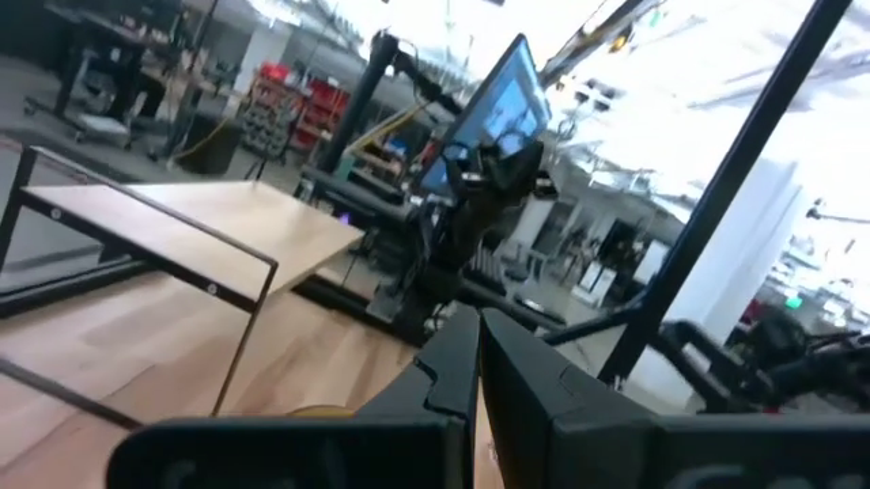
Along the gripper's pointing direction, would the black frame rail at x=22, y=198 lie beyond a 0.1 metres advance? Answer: Yes.
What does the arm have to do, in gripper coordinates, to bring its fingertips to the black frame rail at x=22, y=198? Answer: Left 33.2 centimetres, down 2.3 centimetres, forward 23.1 centimetres.
